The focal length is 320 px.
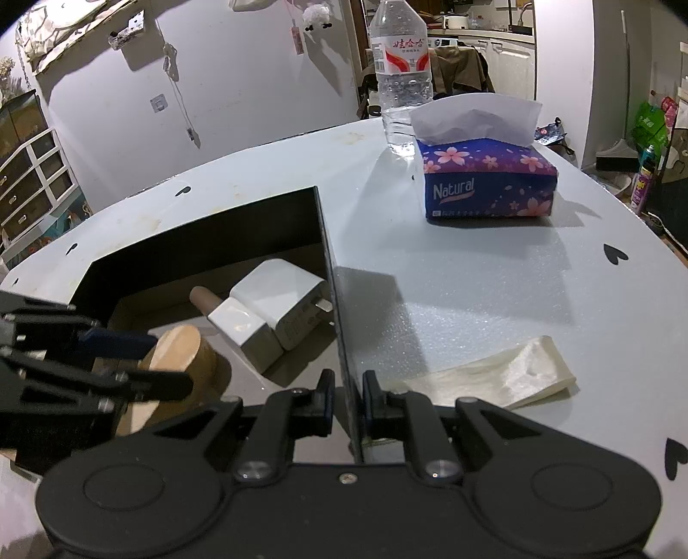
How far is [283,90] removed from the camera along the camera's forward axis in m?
0.868

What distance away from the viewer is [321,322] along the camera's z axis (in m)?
0.203

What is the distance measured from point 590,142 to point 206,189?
5.211 feet

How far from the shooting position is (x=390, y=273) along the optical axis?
0.747 feet

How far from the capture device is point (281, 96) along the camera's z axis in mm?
881

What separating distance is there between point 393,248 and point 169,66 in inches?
41.32

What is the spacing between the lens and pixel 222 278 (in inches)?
9.03

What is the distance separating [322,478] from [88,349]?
17.5 cm

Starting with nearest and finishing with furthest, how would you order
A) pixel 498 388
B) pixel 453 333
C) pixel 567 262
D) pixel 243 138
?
pixel 498 388 < pixel 453 333 < pixel 567 262 < pixel 243 138

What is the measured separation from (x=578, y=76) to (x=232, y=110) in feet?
4.828

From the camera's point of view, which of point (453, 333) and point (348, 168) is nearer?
point (453, 333)

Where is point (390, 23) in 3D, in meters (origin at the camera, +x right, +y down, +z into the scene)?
(0.043, -0.298, 0.250)

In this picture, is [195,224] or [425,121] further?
[425,121]

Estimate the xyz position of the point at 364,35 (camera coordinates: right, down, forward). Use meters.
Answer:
(0.046, -0.873, 0.800)

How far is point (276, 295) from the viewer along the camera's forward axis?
18.8 cm

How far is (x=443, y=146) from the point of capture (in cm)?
23.7

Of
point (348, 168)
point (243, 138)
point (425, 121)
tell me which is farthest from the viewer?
point (243, 138)

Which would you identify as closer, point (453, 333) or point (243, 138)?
point (453, 333)

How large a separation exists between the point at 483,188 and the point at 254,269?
18.4 centimetres

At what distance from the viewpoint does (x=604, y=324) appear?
0.164m

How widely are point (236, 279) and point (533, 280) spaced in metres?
0.219

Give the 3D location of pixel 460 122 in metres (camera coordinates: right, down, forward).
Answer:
(0.091, -0.146, 0.225)

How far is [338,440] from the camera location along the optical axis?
0.492 feet
